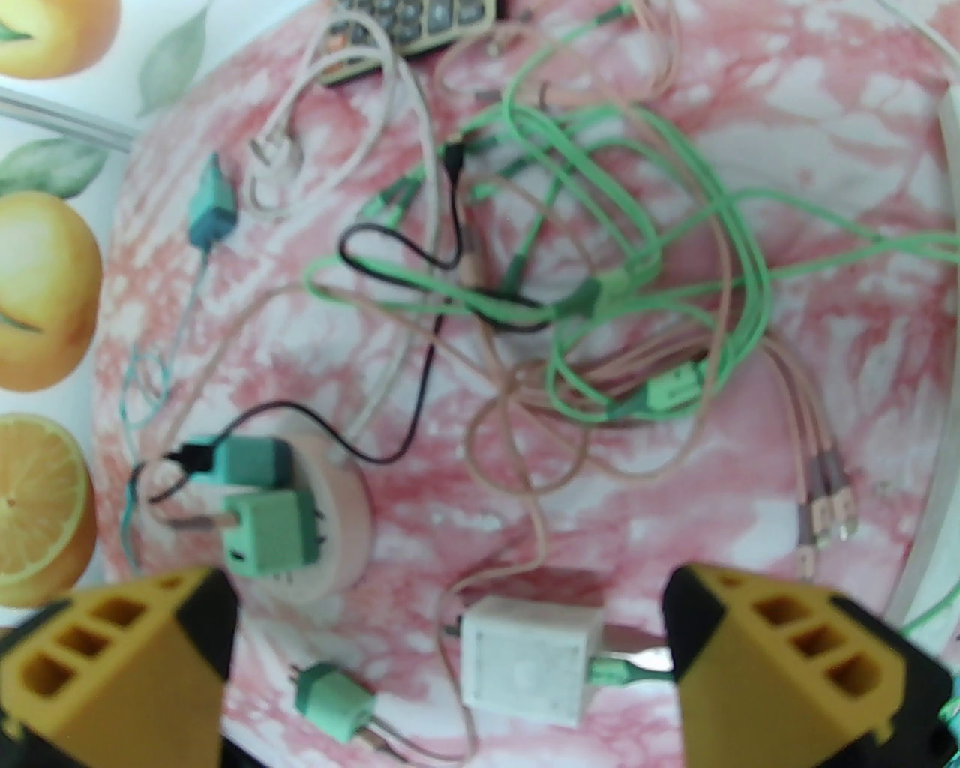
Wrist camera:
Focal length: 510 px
**Question:** Which of the white adapter or the socket sits with a smaller gap to the image's upper border?
**Answer:** the socket

**Question:** If you rotated this photo by 180 degrees, would the socket be the higher of the two, compared with the white adapter?
**Answer:** no

**Question:** In this photo, which edge of the socket faces toward the white adapter: right or left?
**Answer:** right

**Question:** Cutting a strip off one side of this photo to lose the white adapter but keep the socket, which side should I cut, right or left?
**Answer:** right

